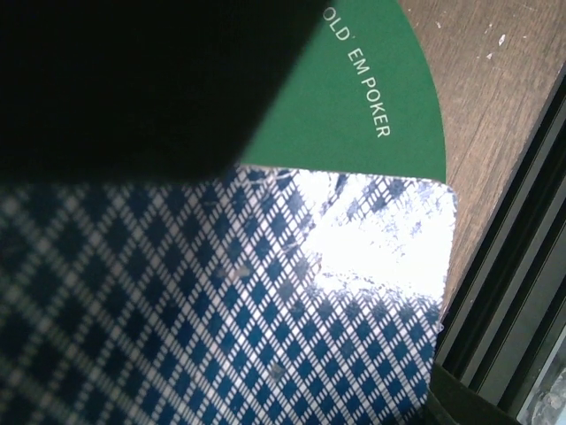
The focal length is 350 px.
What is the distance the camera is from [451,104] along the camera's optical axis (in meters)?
0.27

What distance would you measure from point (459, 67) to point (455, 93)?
20mm

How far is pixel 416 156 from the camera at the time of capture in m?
0.28

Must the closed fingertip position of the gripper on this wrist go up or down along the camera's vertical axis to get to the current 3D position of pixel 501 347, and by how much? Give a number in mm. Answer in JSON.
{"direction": "down", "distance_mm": 76}

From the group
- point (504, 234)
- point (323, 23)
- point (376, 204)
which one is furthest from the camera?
point (504, 234)

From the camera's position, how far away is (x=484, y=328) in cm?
29.0

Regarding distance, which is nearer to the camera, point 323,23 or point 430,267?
point 430,267

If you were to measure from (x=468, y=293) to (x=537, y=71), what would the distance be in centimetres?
18.8

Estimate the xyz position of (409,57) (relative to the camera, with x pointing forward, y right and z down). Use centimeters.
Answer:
(26.9, 9.6, -12.4)

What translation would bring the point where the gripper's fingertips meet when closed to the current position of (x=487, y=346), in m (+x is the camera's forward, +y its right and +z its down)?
(0.194, 0.169, 0.076)

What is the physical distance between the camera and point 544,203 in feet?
0.93

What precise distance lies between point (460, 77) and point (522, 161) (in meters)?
0.09

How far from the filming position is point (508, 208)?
28.7 cm

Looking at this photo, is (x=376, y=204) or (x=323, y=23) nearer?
(x=376, y=204)

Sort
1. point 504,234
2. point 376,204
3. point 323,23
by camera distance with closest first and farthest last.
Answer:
point 376,204, point 323,23, point 504,234

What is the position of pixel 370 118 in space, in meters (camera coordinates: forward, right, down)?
(0.273, 0.066, -0.077)

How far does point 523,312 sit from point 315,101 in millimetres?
246

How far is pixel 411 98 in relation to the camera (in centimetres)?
27.2

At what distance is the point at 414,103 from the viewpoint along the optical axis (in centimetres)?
27.2

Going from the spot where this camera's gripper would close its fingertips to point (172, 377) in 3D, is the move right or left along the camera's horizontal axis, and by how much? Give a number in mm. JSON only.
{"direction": "left", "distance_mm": 17}

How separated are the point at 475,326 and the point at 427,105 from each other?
0.623ft

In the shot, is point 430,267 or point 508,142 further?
point 508,142

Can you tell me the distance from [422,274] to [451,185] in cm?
25.6

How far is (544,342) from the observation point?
28.7cm

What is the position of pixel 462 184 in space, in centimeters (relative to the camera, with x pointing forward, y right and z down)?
(28.0, 14.3, -2.5)

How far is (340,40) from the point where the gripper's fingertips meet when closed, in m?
0.25

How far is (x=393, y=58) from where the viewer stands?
26.9cm
